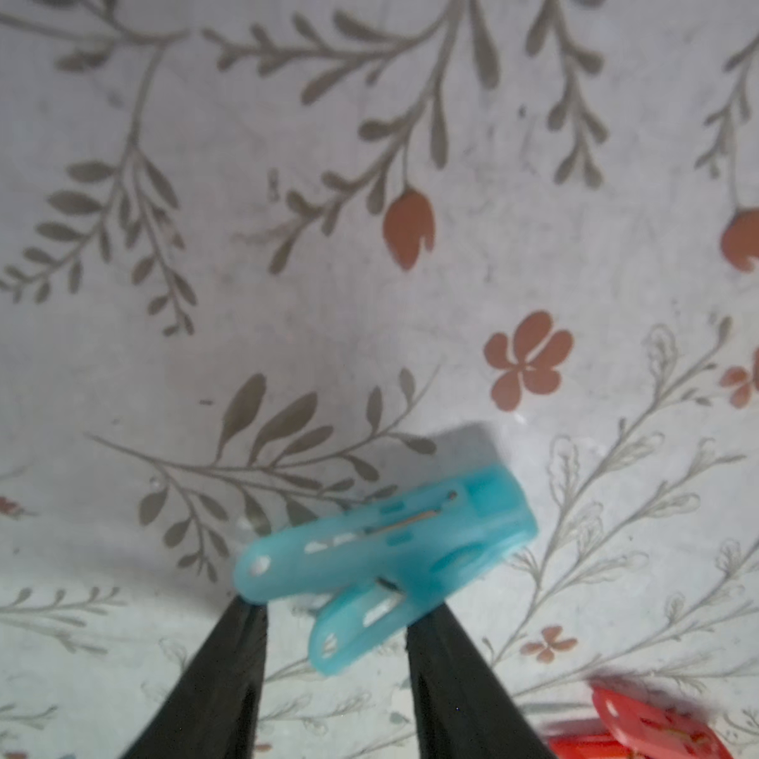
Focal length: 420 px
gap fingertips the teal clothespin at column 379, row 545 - 0.9 inches
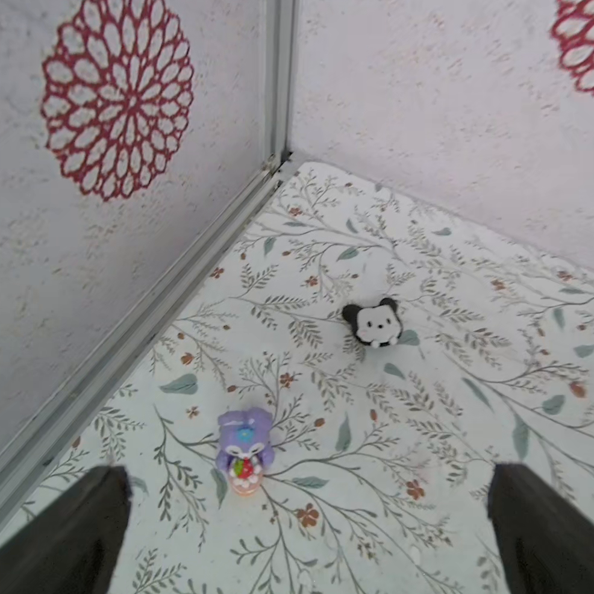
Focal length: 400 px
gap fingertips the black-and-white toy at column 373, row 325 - 12.4 inches
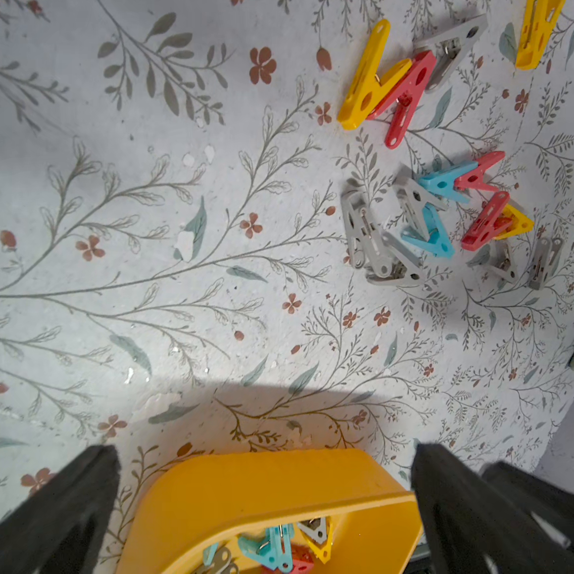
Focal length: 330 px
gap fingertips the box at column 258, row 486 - 5.6 inches
